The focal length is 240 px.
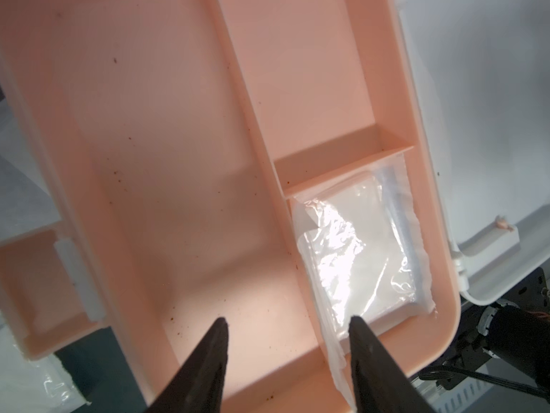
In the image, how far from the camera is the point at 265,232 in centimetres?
13.1

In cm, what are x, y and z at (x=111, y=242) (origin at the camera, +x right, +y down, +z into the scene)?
(-6.9, 1.4, 10.7)

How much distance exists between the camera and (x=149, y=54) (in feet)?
0.36

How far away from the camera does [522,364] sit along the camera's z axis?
250mm

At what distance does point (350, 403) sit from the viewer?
4.73 inches

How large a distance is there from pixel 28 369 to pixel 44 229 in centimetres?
18.1

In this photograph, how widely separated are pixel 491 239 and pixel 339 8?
180 millimetres

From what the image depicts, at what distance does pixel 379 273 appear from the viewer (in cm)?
14.3

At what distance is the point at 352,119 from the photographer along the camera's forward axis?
130mm

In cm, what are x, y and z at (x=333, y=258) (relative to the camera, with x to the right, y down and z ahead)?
(3.3, 2.7, 13.5)

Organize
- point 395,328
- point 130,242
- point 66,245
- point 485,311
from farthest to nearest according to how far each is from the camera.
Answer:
point 485,311 > point 395,328 > point 130,242 > point 66,245

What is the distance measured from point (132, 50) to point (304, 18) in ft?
0.27

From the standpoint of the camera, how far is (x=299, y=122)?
125 millimetres

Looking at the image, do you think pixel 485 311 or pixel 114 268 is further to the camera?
pixel 485 311

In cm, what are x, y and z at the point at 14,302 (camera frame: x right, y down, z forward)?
(-10.4, 3.6, 10.3)

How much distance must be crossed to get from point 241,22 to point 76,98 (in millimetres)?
79

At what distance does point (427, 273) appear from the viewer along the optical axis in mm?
139

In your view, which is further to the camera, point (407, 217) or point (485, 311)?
point (485, 311)

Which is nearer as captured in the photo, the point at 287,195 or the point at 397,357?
the point at 287,195

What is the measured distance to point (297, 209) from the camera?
114 millimetres

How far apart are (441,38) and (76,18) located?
201 mm

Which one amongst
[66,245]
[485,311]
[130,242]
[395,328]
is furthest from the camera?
[485,311]

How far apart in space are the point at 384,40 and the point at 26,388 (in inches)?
13.42
